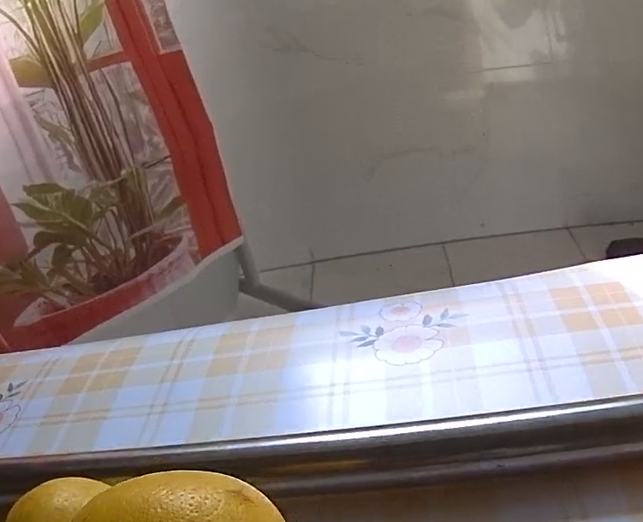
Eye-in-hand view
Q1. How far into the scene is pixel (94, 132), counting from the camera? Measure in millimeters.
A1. 974

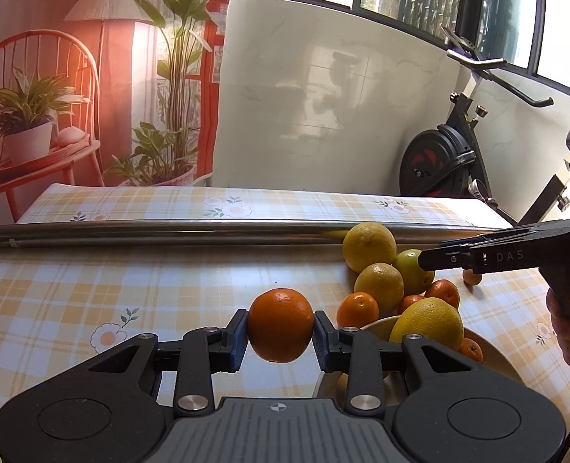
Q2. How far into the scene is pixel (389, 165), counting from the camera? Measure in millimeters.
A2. 1563

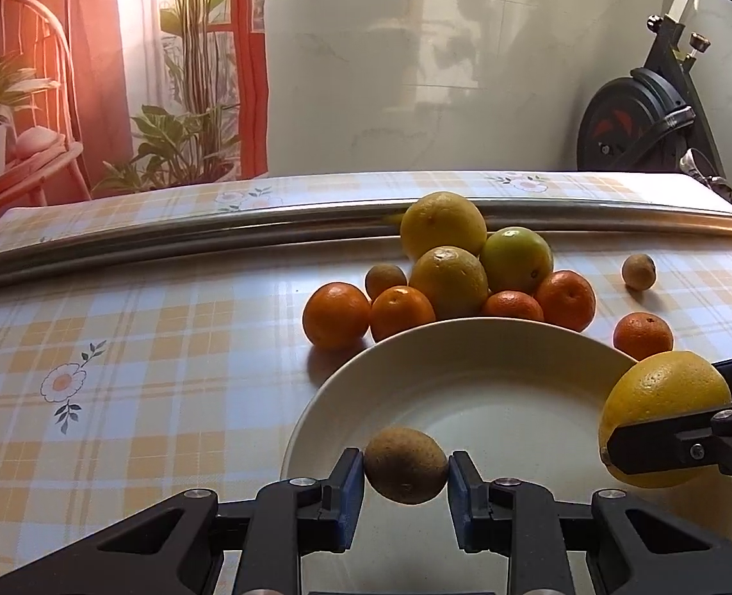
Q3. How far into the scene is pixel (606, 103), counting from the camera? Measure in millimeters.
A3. 1229

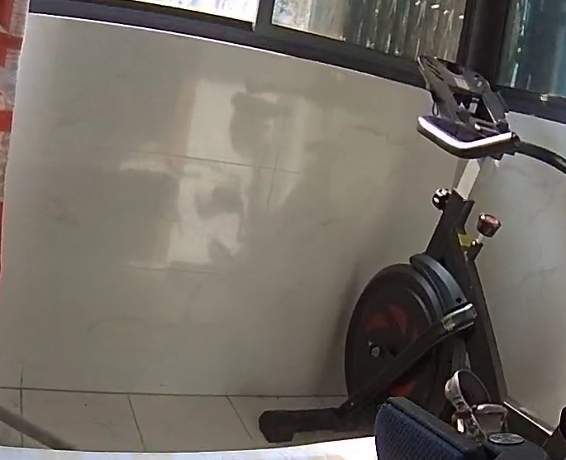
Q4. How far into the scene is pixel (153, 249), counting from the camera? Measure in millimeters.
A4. 1576

